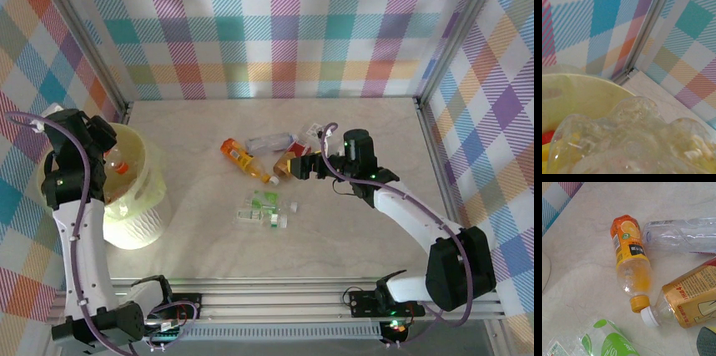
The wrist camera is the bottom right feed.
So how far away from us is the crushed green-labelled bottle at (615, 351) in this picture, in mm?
239 mm or so.
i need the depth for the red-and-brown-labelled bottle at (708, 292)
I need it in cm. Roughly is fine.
I'd estimate 22 cm.
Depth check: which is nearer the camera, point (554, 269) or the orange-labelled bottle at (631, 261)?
That would be the orange-labelled bottle at (631, 261).
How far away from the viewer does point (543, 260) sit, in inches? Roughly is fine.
Roughly 19 in from the viewpoint.
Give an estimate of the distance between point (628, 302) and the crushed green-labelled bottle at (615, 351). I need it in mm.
About 111 mm.
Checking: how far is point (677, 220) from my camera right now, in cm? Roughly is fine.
32 cm or so.
